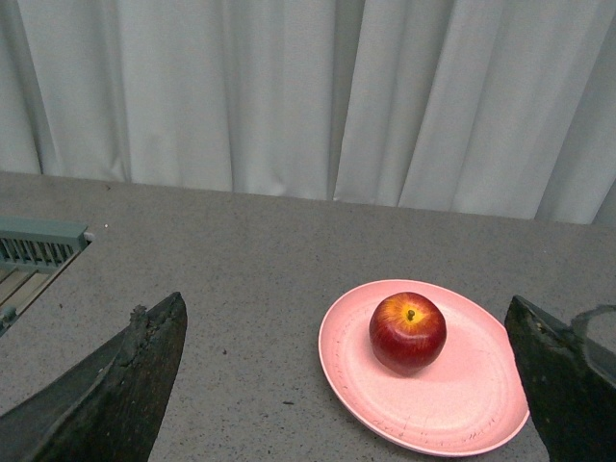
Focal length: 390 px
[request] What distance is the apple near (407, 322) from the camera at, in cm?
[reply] approximately 39.1 centimetres
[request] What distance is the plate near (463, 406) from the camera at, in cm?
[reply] approximately 38.9 centimetres
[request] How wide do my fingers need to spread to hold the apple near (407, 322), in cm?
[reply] approximately 7.8 centimetres
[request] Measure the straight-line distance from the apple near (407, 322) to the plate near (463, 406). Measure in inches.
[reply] approximately 4.0 inches
